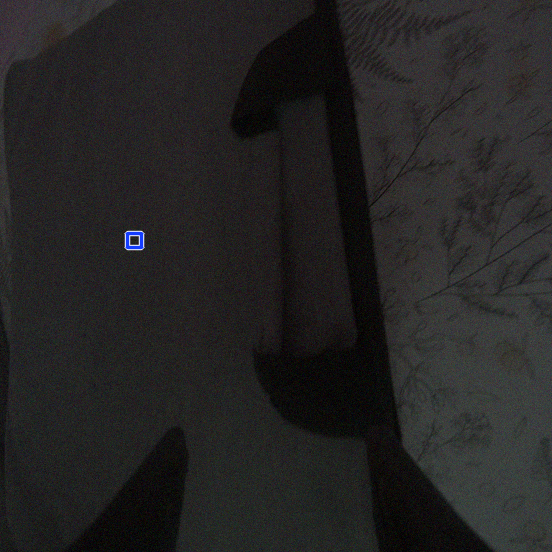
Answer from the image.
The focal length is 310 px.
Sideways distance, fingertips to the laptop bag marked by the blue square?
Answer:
left by 9.4 centimeters
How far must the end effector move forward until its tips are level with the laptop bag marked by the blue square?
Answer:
~12.5 centimeters
